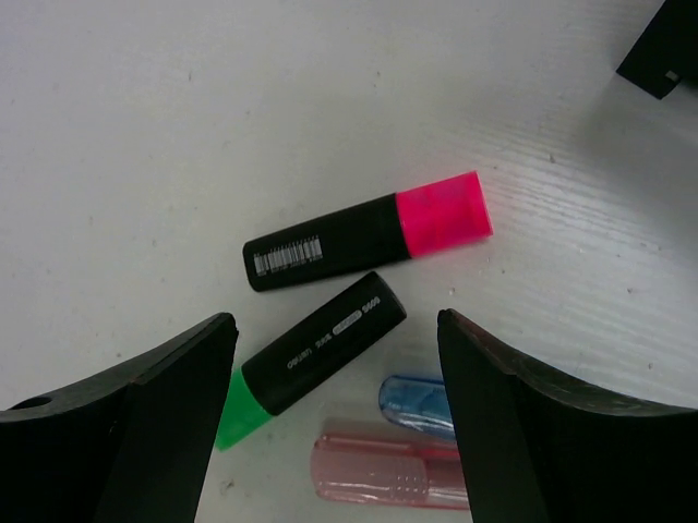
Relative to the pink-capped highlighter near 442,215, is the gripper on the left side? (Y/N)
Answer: Y
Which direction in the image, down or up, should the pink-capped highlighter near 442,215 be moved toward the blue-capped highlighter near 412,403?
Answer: down
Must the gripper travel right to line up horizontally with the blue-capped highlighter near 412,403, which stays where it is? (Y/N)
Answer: Y
